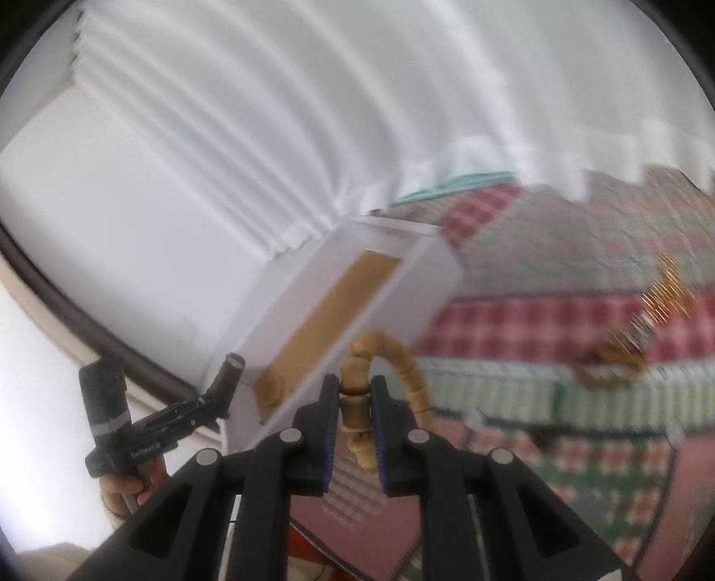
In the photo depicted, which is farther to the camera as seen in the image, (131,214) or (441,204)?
(131,214)

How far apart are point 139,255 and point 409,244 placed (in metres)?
1.050

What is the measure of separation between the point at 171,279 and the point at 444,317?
41.52 inches

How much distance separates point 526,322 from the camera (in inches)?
11.07

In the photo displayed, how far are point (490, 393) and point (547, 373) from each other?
6.8 centimetres

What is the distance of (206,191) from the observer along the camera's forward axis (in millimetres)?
927

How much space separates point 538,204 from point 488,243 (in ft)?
0.397

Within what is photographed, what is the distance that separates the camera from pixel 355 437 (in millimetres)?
117

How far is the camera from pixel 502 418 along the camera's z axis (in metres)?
0.239

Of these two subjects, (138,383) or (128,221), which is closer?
(138,383)

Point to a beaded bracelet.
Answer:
(393,362)

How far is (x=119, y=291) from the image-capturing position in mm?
795

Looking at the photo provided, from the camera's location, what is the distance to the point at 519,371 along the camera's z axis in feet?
0.841

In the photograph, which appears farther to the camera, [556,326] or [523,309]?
[523,309]

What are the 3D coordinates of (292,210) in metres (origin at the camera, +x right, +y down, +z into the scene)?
(-0.204, -0.326, 0.858)

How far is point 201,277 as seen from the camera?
103.3cm

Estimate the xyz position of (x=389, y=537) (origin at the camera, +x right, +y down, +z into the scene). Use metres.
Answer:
(0.040, 0.254, 0.223)

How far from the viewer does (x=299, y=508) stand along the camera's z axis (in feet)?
1.050
